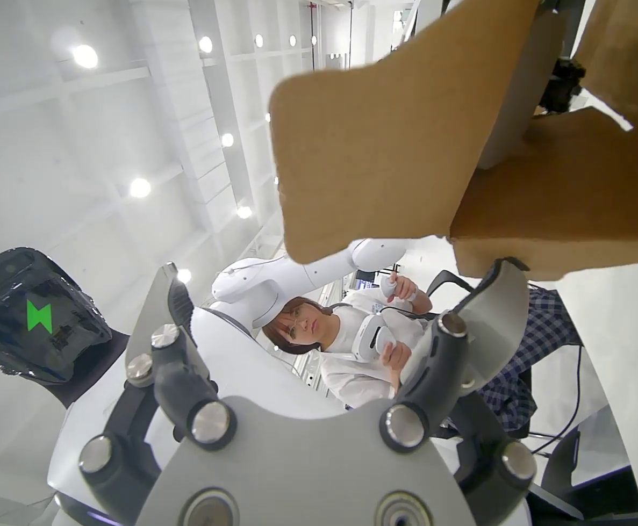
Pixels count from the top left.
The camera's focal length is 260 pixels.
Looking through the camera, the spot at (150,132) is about 12 feet away.
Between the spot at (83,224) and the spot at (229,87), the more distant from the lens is the spot at (229,87).
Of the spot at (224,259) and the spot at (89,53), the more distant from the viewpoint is the spot at (224,259).
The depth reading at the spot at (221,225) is 16 feet.
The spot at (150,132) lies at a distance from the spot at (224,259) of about 8 feet.
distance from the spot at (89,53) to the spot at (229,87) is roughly 7 feet
